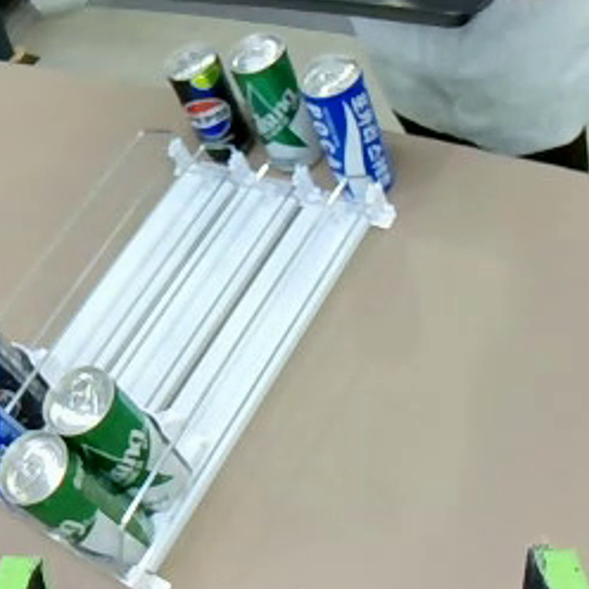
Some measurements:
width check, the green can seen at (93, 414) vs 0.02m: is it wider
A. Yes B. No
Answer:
A
